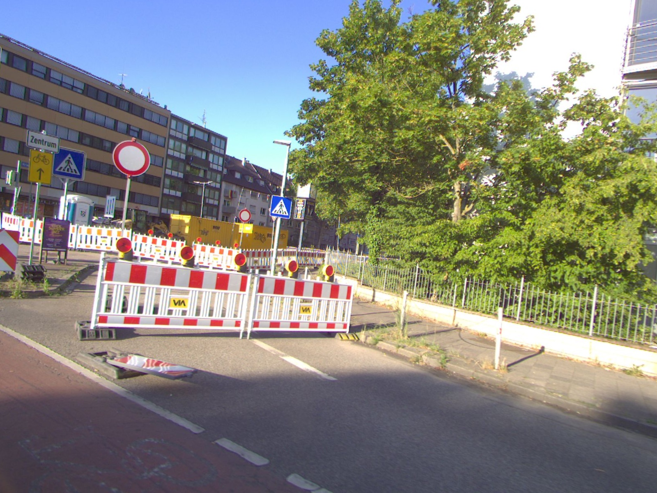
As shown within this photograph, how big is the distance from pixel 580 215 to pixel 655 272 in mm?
4759

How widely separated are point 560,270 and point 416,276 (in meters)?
4.12

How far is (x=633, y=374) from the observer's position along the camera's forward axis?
692 cm

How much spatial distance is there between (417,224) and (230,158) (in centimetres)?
7058

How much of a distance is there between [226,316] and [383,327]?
3195mm

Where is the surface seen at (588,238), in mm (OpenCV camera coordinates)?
(5169, -160, 7986)

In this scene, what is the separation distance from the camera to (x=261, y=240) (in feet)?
139

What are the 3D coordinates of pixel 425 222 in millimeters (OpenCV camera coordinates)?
(2705, -644, 11257)

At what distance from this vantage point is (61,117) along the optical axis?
157ft

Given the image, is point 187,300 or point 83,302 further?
point 187,300

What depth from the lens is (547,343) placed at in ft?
26.4

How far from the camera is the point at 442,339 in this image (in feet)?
26.8

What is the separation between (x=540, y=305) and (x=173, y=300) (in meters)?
8.22

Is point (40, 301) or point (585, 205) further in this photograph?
point (585, 205)

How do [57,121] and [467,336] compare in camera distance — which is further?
[57,121]

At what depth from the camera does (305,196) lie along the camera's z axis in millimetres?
27590

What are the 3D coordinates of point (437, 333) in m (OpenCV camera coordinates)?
(2.35, 1.82, 8.66)

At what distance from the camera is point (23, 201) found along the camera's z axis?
45.9 metres

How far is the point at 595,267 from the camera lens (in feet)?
28.0

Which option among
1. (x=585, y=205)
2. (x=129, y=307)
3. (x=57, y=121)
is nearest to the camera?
(x=129, y=307)

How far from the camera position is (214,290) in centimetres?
625

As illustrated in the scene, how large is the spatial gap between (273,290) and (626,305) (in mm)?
7135

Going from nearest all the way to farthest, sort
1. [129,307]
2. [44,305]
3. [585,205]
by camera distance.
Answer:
[44,305] < [129,307] < [585,205]
